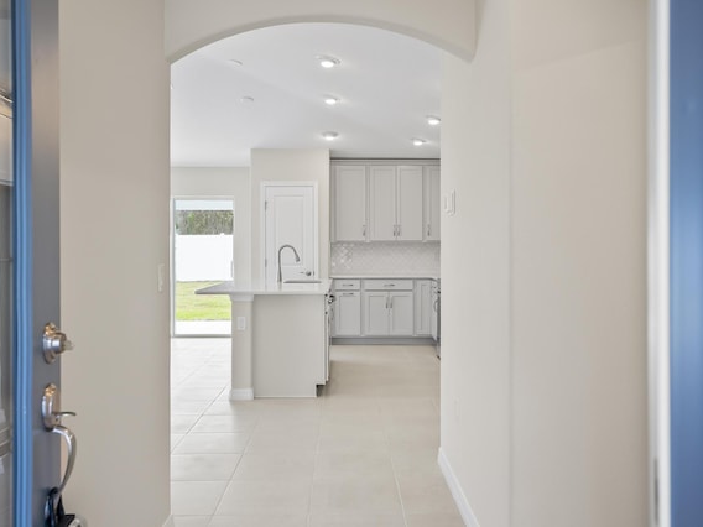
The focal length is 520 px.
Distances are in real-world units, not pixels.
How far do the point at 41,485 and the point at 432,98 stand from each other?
4.43 meters

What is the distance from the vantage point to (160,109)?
2.13 metres

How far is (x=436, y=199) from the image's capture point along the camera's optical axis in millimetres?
7267

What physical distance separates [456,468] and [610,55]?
2.02 metres

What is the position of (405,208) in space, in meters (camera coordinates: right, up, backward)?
(0.76, 0.78, -7.30)

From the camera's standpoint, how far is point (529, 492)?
5.82 feet

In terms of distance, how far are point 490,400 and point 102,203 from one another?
5.14 ft

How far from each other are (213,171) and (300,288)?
13.2 feet

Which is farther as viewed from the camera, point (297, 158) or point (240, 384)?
point (297, 158)

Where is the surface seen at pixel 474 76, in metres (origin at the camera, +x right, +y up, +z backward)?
(0.55, 0.83, -2.28)

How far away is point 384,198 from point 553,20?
5582mm

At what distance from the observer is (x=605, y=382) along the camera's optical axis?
1712 millimetres

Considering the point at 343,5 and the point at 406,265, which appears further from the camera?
the point at 406,265

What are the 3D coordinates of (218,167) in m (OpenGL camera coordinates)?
(-2.03, 1.46, -7.86)

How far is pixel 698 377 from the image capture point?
2.43ft

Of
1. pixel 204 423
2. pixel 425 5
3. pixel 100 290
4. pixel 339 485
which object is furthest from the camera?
pixel 204 423

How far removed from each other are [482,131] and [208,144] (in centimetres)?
495

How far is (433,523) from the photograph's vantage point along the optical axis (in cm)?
240

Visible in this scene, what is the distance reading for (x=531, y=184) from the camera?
5.72 feet

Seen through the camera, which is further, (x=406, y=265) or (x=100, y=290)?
(x=406, y=265)

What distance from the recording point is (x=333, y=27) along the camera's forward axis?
3.31 m

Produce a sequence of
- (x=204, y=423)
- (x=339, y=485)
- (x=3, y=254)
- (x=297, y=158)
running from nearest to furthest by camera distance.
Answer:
(x=3, y=254) < (x=339, y=485) < (x=204, y=423) < (x=297, y=158)

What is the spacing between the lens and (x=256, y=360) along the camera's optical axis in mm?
4557
